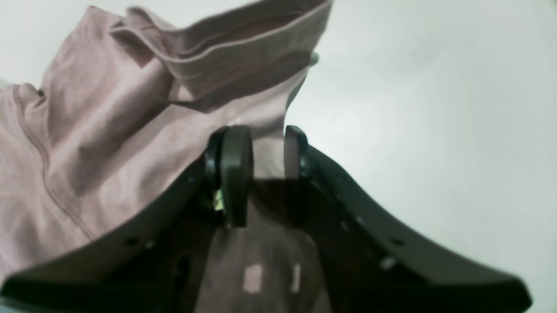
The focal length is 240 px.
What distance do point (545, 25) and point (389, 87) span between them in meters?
0.076

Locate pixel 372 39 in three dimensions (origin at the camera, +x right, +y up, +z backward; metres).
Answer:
(0.044, 0.055, -0.112)

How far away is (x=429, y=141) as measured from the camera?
108mm

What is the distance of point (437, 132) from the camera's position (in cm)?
10.8

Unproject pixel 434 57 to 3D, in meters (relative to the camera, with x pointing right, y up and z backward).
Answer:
(0.072, 0.046, -0.109)

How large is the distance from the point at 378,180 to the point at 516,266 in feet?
0.232

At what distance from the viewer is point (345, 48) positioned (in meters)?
0.113

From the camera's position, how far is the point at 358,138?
0.362ft

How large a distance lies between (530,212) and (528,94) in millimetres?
53

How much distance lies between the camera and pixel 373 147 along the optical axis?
0.110m

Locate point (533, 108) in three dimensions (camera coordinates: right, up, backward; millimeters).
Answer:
(115, 22, -106)

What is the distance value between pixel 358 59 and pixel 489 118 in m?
0.065

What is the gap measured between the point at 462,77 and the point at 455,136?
27 mm

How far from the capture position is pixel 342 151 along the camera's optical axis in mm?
111

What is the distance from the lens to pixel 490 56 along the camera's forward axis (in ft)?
0.353

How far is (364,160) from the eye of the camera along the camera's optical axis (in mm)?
110

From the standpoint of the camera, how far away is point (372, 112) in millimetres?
110

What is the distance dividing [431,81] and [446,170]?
0.135 feet
